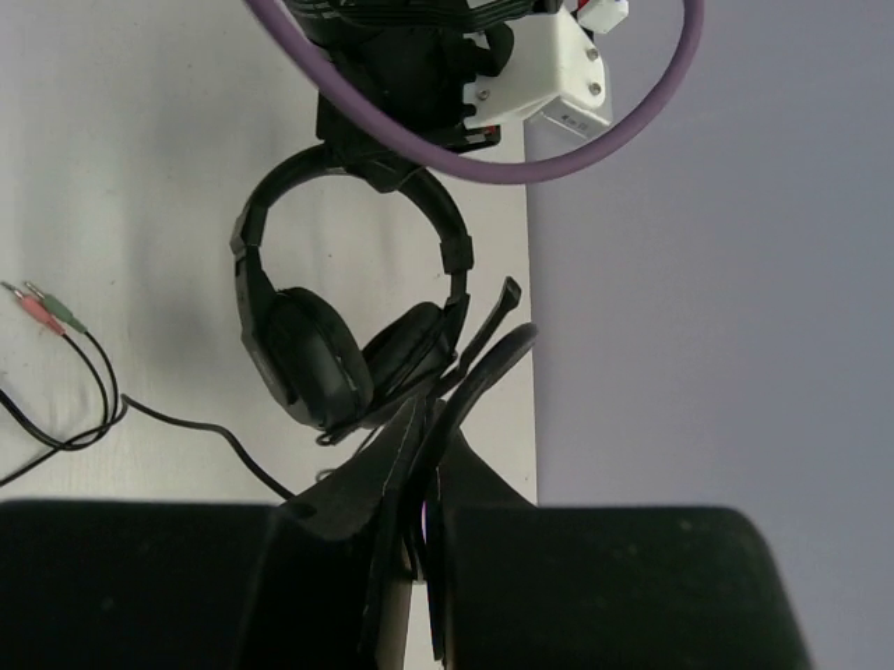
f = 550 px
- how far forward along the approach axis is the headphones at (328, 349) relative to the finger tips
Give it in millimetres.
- 107 millimetres
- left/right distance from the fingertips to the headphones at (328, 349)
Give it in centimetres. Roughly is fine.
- 6 centimetres to the left
